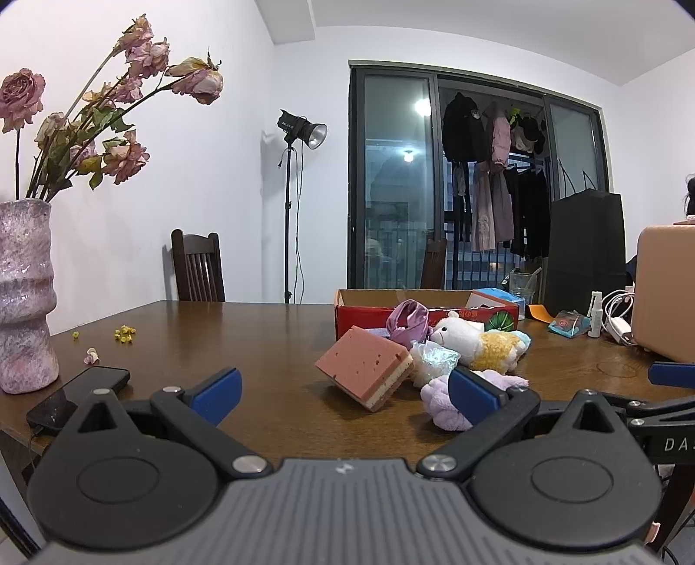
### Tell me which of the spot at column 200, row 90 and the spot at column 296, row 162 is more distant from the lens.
the spot at column 296, row 162

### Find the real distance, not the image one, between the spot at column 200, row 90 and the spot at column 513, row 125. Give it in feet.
10.8 ft

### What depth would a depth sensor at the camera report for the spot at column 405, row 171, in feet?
7.4 ft

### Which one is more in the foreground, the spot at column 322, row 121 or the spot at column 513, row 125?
the spot at column 322, row 121

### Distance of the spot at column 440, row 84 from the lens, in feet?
7.5 ft

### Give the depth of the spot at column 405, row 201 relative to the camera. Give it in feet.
7.5 ft

